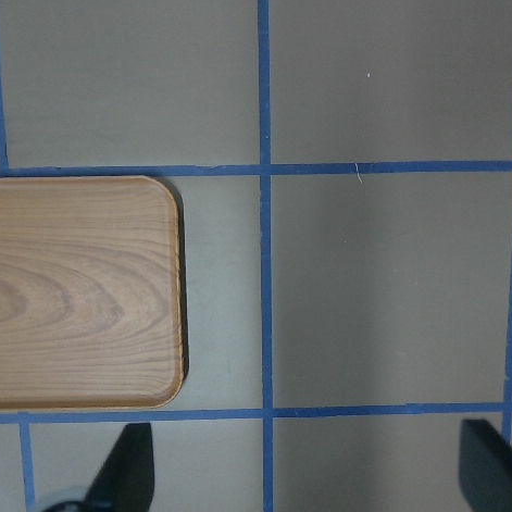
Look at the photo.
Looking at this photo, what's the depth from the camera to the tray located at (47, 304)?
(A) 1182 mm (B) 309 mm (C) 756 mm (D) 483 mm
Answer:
D
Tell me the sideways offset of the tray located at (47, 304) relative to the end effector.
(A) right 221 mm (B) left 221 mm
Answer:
B
